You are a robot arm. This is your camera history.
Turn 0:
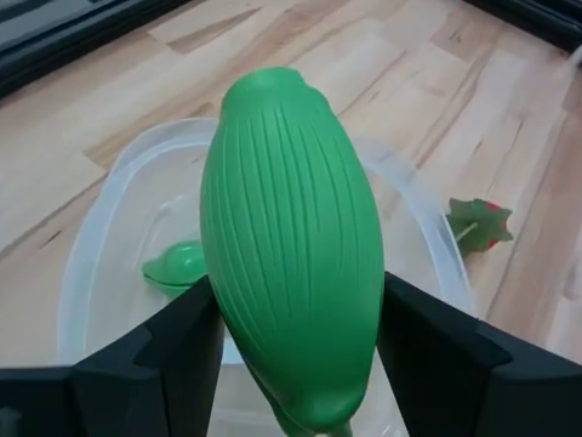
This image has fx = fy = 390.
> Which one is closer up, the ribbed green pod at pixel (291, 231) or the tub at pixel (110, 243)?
The ribbed green pod.
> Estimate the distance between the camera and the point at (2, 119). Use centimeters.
23.4 cm.
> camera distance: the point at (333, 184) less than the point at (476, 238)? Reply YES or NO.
YES.
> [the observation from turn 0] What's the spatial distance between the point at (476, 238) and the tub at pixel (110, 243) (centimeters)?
20.4 cm.
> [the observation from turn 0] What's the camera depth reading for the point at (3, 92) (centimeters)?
24.4 cm.
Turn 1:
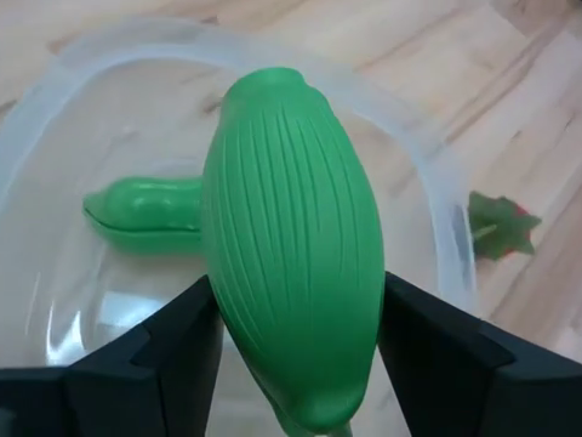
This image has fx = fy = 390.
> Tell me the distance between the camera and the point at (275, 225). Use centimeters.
7.7 cm.
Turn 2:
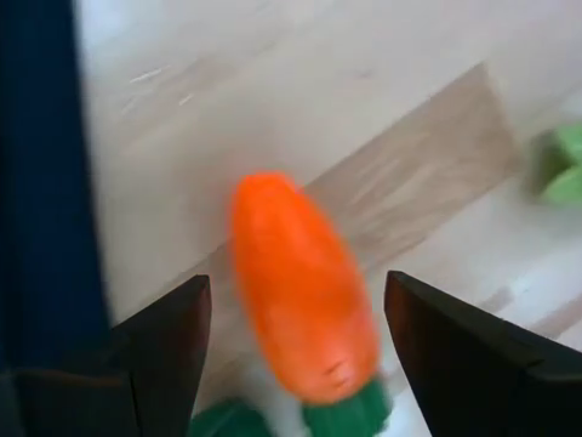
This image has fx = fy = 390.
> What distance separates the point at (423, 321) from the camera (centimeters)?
8.6 cm.
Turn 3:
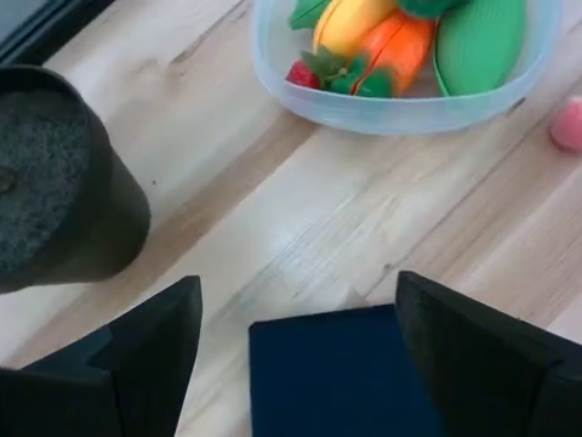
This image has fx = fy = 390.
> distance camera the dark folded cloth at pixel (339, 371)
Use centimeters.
21.8 cm.
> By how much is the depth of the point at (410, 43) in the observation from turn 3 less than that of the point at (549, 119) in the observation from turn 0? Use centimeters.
12.1 cm.
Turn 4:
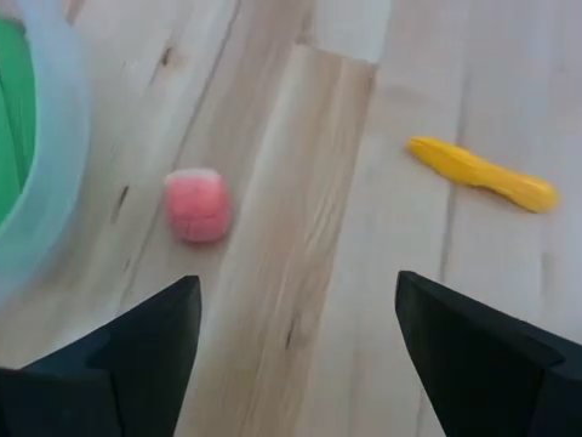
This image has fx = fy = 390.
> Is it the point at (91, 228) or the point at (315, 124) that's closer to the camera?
The point at (91, 228).
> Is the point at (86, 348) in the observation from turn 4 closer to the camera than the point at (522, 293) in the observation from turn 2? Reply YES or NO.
YES.
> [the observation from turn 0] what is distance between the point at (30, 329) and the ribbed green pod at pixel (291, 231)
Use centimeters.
16.5 cm.
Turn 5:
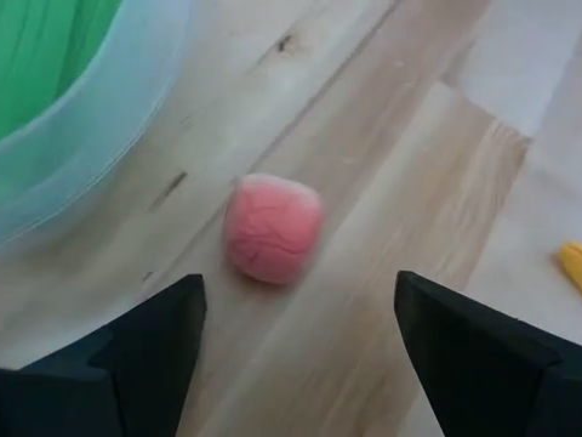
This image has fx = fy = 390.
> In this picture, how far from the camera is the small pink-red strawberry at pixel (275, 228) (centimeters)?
10.1 cm.
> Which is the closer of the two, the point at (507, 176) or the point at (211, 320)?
The point at (211, 320).
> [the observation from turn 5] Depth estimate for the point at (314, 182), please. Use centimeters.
13.4 cm.
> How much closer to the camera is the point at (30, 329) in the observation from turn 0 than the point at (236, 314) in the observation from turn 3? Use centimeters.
6.8 cm.
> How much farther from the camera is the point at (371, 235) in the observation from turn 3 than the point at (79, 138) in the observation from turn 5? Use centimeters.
17.4 cm.
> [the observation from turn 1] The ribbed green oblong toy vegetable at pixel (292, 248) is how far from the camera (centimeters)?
7.6 cm.
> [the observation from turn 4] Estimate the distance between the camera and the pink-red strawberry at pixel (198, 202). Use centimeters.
14.7 cm.
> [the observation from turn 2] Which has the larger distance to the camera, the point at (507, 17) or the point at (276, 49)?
The point at (507, 17).
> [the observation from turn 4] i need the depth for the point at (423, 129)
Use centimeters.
19.4 cm.
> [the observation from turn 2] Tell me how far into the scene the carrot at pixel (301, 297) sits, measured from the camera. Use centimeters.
10.5 cm.
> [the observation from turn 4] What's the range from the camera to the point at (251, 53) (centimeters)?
19.9 cm.
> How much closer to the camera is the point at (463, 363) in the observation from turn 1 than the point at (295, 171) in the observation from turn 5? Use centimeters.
6.8 cm.
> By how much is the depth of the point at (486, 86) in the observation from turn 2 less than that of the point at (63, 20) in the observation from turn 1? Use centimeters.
4.7 cm.
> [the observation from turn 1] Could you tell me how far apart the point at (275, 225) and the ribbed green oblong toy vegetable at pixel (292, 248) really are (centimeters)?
0.6 cm.
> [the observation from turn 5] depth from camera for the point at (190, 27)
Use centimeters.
15.2 cm.
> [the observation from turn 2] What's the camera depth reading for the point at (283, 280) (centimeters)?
10.4 cm.
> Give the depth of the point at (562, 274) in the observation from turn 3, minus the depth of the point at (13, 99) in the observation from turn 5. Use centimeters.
15.3 cm.
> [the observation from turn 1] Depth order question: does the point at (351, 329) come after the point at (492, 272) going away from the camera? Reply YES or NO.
NO.
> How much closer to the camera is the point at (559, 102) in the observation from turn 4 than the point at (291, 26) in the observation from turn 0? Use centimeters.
14.9 cm.
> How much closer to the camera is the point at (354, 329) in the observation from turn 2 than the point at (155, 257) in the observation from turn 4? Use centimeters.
4.6 cm.
